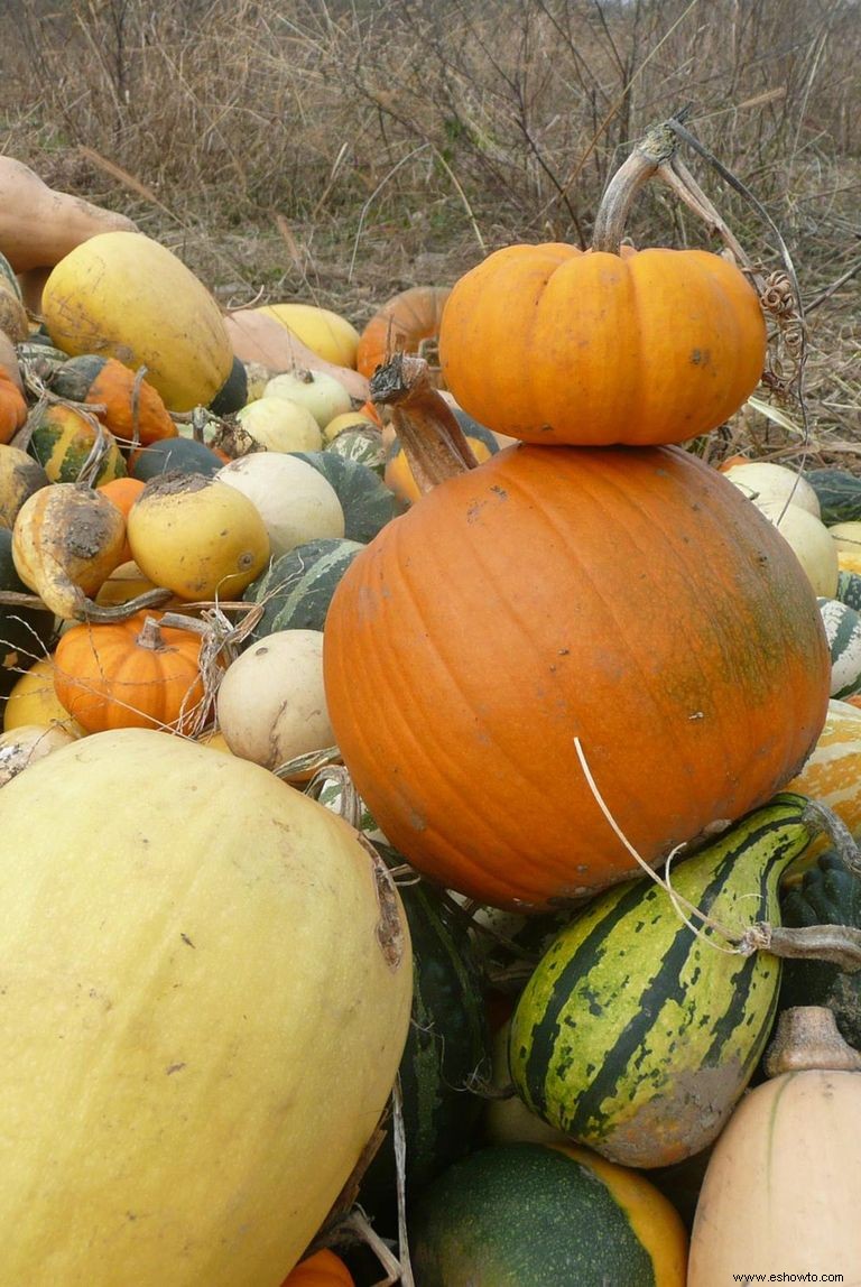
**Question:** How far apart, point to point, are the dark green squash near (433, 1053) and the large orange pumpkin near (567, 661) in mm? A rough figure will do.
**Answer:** roughly 182 millimetres

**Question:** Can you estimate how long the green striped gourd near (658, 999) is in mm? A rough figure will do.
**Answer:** roughly 164 millimetres

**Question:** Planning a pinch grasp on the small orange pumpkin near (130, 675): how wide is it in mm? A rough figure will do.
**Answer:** roughly 85 millimetres

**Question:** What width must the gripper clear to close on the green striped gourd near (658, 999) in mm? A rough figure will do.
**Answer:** roughly 95 millimetres

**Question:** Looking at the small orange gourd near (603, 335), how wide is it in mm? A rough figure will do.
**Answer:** roughly 135 millimetres

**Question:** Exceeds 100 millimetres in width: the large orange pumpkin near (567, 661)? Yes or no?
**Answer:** yes

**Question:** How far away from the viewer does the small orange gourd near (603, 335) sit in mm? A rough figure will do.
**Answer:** roughly 712 millimetres

